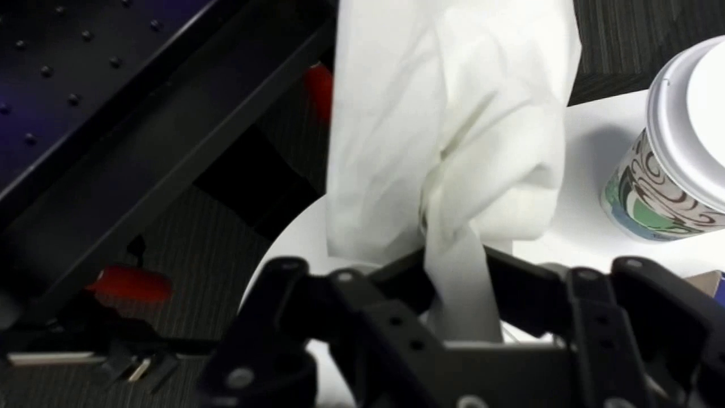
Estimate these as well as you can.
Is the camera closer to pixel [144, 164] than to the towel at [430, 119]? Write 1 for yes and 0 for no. 0
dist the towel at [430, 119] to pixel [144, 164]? 14.7 centimeters
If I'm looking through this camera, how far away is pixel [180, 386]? 108.9 centimeters
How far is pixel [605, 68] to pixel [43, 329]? 132.7 centimeters
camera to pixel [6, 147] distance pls 19.6 centimeters
